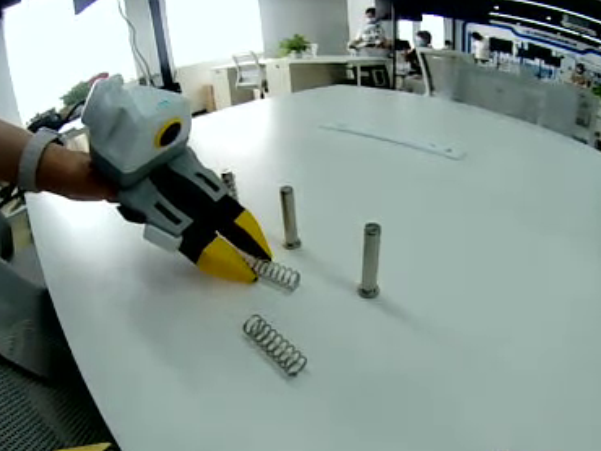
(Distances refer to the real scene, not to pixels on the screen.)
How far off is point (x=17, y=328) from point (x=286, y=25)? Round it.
Looks like 226 inches.
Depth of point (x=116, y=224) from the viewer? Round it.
Roughly 16 inches.
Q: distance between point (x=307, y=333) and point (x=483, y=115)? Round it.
Around 36 inches, point to point.
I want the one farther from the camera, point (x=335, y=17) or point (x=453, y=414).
It's point (x=335, y=17).
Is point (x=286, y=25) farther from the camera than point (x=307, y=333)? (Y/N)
Y
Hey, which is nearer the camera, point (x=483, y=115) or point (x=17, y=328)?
It's point (x=17, y=328).
